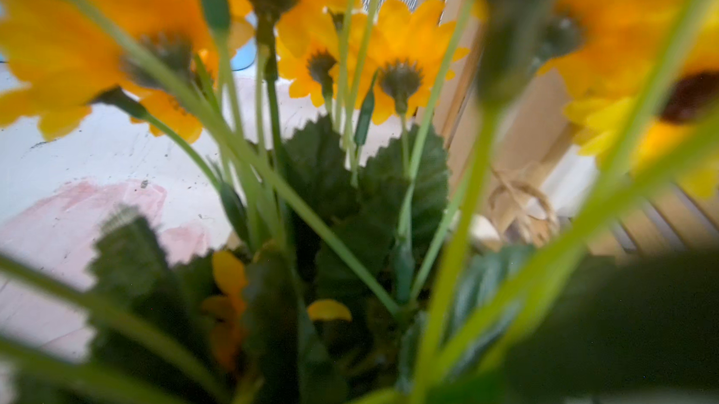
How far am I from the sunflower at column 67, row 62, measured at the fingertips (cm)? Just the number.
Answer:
11.4
